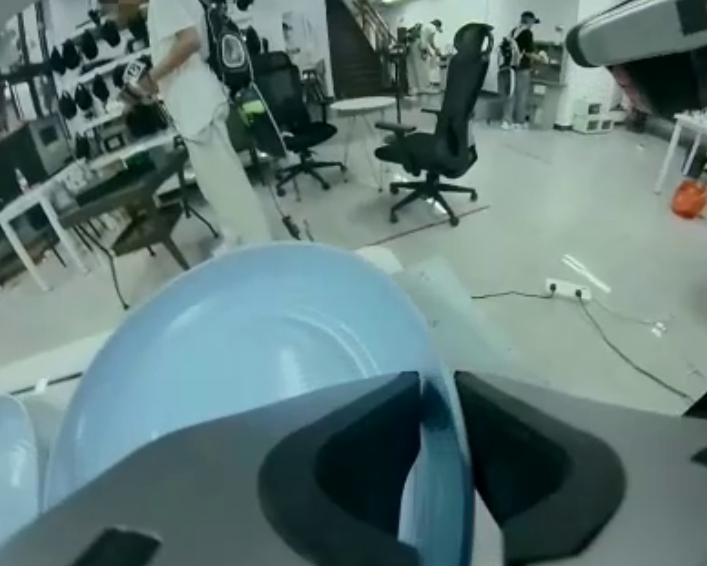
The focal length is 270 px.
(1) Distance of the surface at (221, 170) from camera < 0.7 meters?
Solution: Nope.
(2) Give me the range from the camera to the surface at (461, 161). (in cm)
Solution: 139.7
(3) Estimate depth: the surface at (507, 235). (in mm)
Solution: 1483
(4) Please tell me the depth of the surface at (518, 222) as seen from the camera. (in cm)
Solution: 154.6
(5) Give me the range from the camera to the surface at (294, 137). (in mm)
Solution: 2097
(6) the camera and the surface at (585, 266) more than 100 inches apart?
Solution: Nope.
